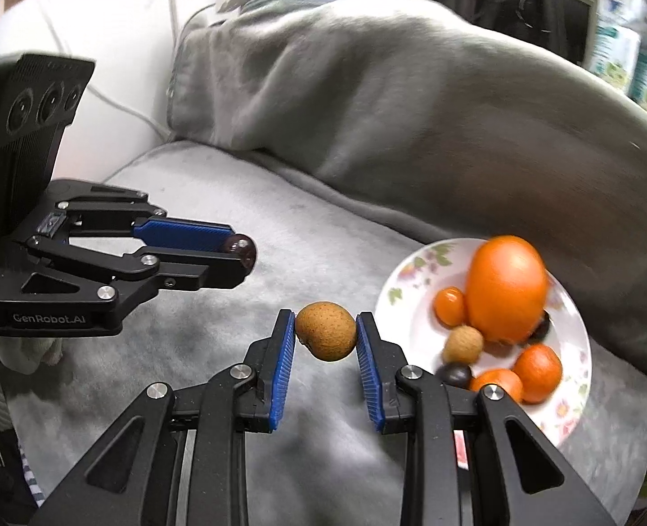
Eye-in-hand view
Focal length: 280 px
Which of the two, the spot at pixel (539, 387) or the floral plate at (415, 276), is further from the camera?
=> floral plate at (415, 276)
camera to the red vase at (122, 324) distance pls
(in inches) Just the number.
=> no red vase in view
